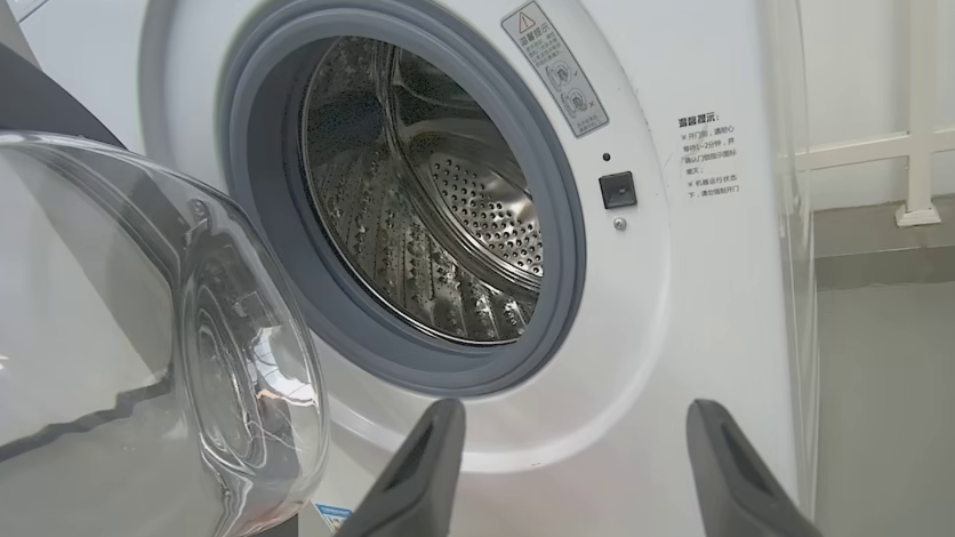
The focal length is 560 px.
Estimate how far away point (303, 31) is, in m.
0.373
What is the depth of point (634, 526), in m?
0.485
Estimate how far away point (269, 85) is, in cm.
41.7
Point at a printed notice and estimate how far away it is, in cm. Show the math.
Location: (530, 30)
Endpoints: (518, 10), (596, 128)
Size in the image = √((596 - 518)² + (128 - 10)²) = 141 px
Real size ≈ 8.0 cm
Depth = focal length · real size / size in the image = 560 · 8.0 / 141 = 31.8 cm
